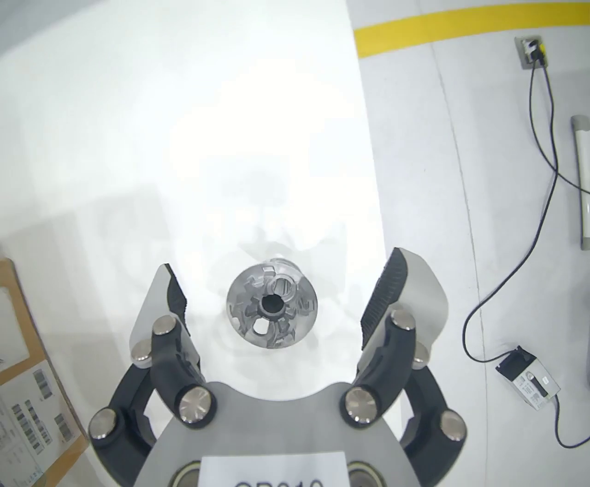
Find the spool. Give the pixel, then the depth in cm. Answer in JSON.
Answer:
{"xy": [271, 307], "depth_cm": 13.8}

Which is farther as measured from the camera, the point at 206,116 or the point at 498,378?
the point at 498,378

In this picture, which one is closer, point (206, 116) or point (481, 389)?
point (206, 116)

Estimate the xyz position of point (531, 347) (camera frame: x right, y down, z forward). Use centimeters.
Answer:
(91.6, 39.4, 77.7)

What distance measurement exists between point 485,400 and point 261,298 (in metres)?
1.193

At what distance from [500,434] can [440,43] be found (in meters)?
1.573

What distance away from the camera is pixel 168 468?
1.88 inches

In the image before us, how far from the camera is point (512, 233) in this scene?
0.770 m

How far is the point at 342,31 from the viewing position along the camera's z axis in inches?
6.20

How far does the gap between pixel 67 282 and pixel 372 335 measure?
26.8cm

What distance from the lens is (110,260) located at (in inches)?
7.71

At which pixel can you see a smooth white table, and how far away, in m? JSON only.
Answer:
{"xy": [137, 139], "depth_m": 0.177}

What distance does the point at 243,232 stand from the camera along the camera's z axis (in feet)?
0.608

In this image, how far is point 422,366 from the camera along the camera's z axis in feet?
0.258

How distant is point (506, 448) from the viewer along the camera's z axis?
86.1 centimetres

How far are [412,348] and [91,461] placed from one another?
0.400m

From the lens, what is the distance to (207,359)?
0.208 m

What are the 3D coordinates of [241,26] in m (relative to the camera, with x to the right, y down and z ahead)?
(-0.037, -0.167, 0.160)

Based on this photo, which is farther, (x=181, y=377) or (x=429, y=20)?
(x=429, y=20)
